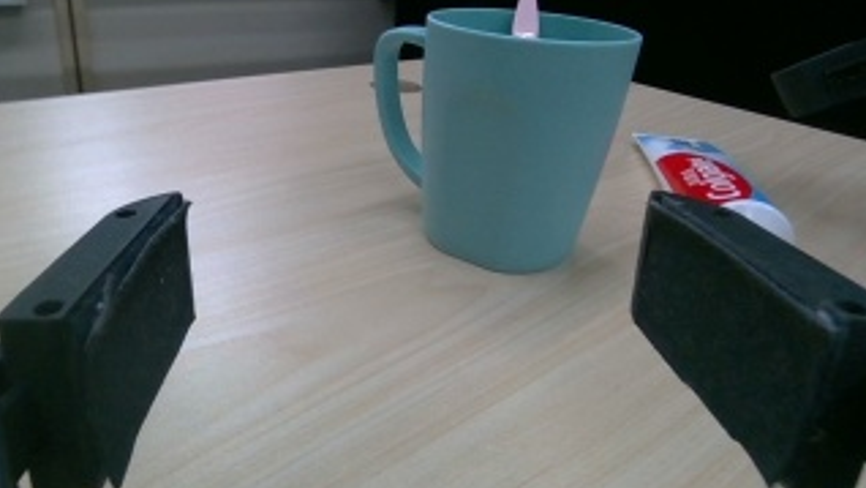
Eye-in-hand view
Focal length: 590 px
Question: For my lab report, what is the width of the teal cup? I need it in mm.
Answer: 111

